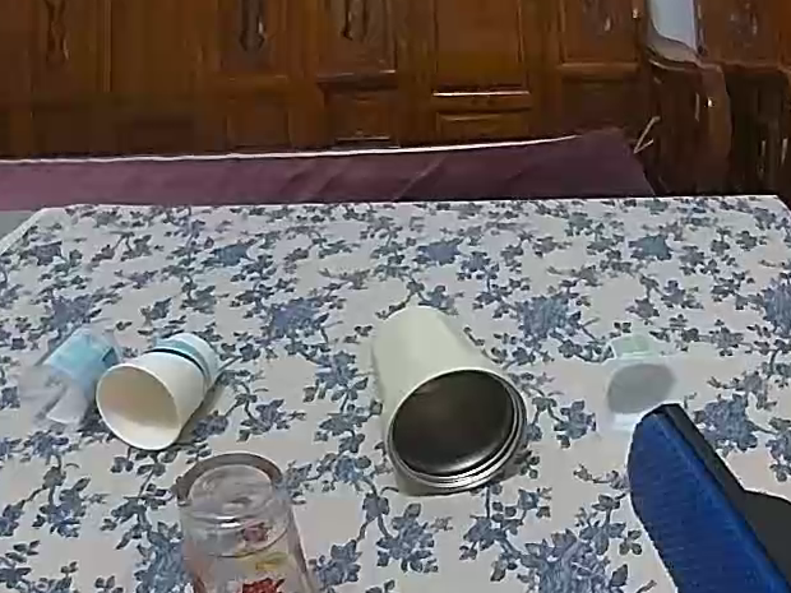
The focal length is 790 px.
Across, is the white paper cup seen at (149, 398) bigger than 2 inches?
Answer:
Yes.
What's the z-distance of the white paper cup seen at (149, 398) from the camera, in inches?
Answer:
21.4 inches.
